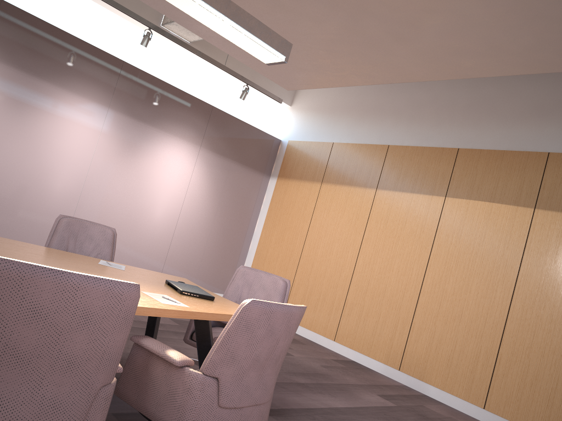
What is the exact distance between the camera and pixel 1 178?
5.92m

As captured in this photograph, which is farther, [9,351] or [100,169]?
[100,169]

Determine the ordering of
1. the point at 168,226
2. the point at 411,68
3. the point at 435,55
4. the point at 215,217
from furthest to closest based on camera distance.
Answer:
the point at 215,217 → the point at 168,226 → the point at 411,68 → the point at 435,55

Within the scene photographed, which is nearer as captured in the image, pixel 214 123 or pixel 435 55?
pixel 435 55

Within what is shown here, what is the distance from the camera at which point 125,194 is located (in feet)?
22.9

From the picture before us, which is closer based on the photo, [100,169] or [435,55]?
[435,55]

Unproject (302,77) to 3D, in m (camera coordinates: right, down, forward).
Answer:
(0.24, -1.51, 5.49)

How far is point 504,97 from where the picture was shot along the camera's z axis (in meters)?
5.99

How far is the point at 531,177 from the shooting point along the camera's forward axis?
5498 millimetres

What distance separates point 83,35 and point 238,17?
4.51 m

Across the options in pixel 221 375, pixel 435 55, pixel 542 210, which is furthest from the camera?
pixel 542 210

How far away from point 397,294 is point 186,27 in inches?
161

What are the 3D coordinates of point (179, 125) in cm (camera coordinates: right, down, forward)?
(-154, -129, 740)

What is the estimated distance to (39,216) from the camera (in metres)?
6.26

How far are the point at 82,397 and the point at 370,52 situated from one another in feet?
12.5

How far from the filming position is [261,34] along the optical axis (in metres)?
3.14

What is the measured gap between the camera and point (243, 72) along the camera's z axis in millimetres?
8050

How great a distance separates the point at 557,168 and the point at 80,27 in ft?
20.4

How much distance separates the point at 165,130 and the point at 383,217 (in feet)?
11.3

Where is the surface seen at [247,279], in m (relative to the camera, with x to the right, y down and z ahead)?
(-0.27, 0.56, 3.99)

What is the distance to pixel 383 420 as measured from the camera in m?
4.20

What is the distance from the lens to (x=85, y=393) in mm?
1509

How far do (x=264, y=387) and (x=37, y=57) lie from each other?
5.49m
